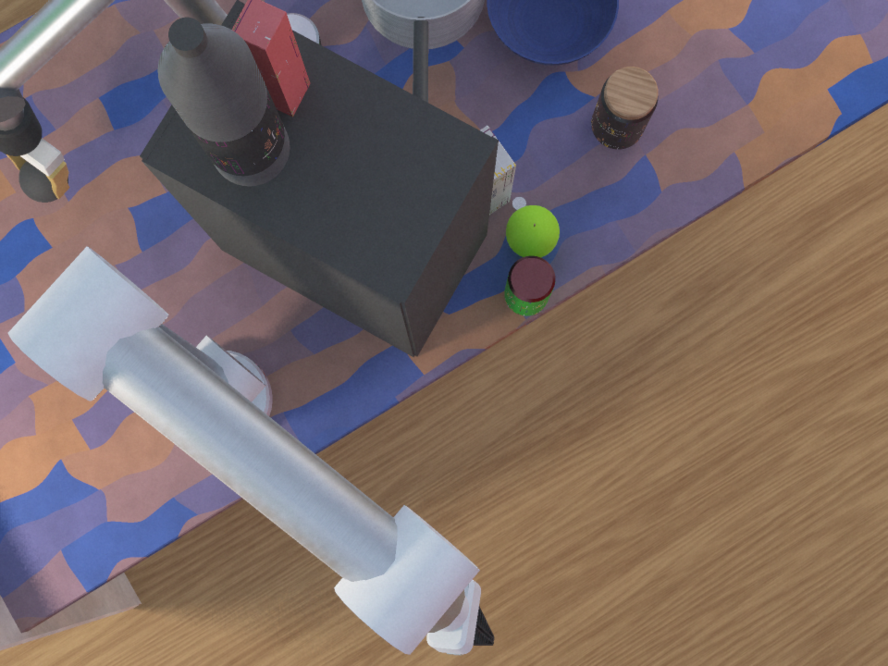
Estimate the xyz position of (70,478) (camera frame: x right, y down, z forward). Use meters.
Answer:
(-0.544, 0.212, 1.669)

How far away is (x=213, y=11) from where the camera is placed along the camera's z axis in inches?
54.24

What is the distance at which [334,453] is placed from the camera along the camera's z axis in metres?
2.29

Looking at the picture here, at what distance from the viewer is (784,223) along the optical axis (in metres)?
2.35

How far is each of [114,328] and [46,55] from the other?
372mm

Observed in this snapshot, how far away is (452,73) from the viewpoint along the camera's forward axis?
1758 mm

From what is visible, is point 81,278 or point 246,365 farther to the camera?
point 246,365

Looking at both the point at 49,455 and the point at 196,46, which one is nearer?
the point at 196,46

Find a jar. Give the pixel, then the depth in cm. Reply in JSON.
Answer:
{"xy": [624, 107], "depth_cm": 159.8}

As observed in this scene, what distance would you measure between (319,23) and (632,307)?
0.91 metres

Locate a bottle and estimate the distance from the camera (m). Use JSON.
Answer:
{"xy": [224, 101], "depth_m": 1.032}

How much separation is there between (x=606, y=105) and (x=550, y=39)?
0.674 feet

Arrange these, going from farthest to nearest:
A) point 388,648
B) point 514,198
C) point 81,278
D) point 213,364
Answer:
point 388,648 > point 514,198 > point 213,364 > point 81,278

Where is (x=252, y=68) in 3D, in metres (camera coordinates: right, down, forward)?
(-0.175, -0.241, 1.043)

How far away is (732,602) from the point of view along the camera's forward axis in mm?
2240

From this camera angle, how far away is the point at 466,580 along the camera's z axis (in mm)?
1221

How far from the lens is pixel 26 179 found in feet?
5.22

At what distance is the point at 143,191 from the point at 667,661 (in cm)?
132.6

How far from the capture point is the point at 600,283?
2337 millimetres
